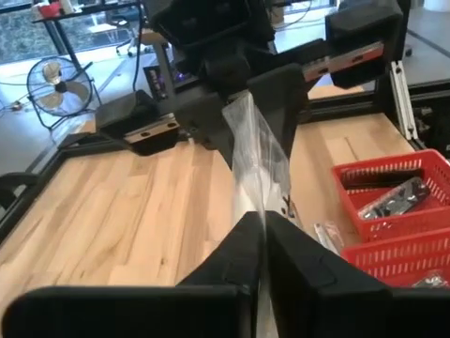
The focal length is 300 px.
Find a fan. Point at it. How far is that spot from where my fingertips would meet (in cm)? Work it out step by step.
Where the fingertips would meet: pixel (265, 225), depth ≈ 11.0 cm
Fan: pixel (59, 84), depth ≈ 303.0 cm
Forward = object depth − fingertip depth = 303.0 − 11.0 = 292.0 cm
Right of the fingertips ≈ -180.0 cm
Down from the fingertips ≈ -90.5 cm
Total distance = √(forward² + right² + down²) = √(292.0² + (-180.0)² + (-90.5)²) = 354.8 cm
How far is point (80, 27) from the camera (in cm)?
401.7
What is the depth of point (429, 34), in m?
3.248
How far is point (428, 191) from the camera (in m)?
0.431
